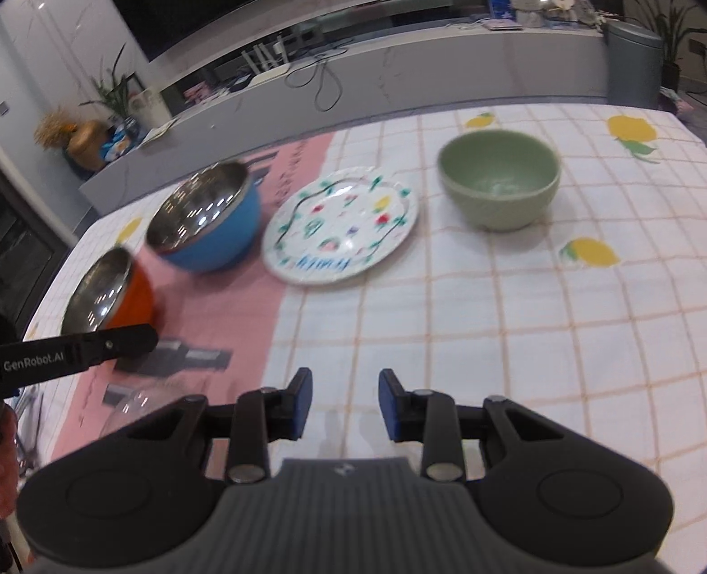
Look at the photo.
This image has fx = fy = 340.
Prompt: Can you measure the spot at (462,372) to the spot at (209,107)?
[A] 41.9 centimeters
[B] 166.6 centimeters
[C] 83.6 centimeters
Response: B

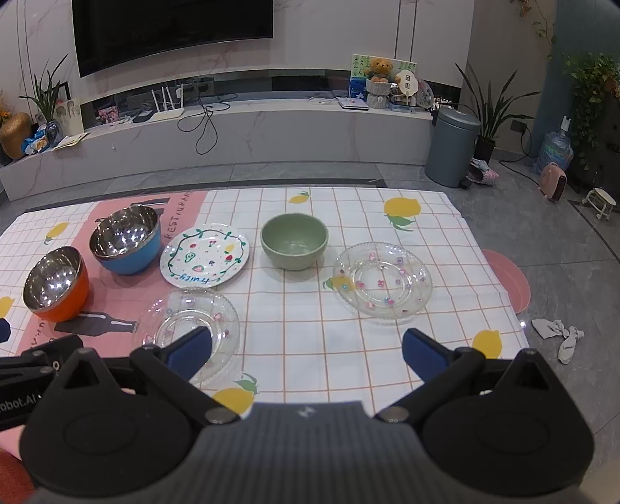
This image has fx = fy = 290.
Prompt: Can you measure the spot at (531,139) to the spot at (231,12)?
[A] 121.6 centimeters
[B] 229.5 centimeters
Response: B

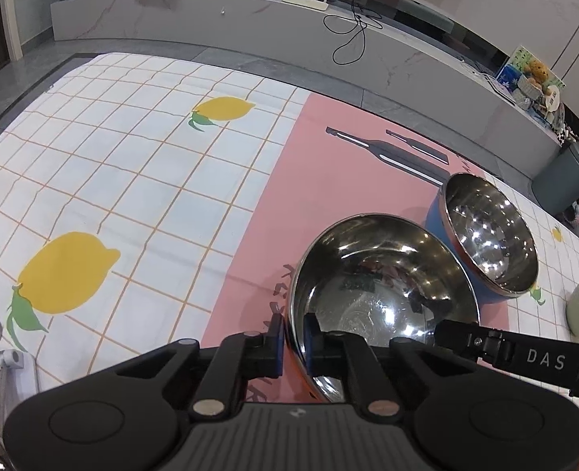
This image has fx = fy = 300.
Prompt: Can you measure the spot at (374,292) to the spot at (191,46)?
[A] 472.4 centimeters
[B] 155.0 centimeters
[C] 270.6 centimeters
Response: B

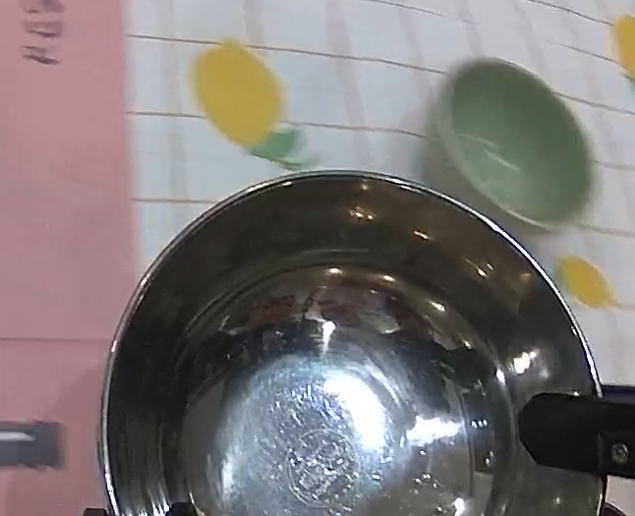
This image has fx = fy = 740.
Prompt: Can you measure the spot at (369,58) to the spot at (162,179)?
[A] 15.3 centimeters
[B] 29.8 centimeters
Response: A

